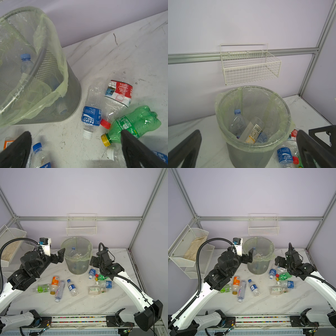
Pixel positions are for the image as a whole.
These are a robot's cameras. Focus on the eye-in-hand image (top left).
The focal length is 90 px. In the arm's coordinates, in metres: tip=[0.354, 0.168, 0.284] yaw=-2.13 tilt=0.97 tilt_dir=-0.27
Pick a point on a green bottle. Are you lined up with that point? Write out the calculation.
Green bottle: at (135, 122)
Spot straight below the gripper: (105, 132)
Offset right in the image ≈ 0.088 m
Offset up in the image ≈ 0.024 m
Image right, in the arm's axes = (cos(yaw), sin(yaw)) = (cos(-2.13), sin(-2.13)) = (-0.531, -0.848)
Image up, in the arm's axes = (-sin(yaw), cos(yaw)) = (0.848, -0.531)
Move = offset right · image right + offset up · image up = 0.088 · (-0.531, -0.848) + 0.024 · (0.848, -0.531) = (-0.026, -0.087) m
Target = tip + move = (0.354, 0.168) + (-0.026, -0.087) = (0.328, 0.081) m
Length of the move = √((-0.026)² + (-0.087)²) = 0.091 m
Lined up (within 0.02 m)? 0.091 ≥ 0.02, so no
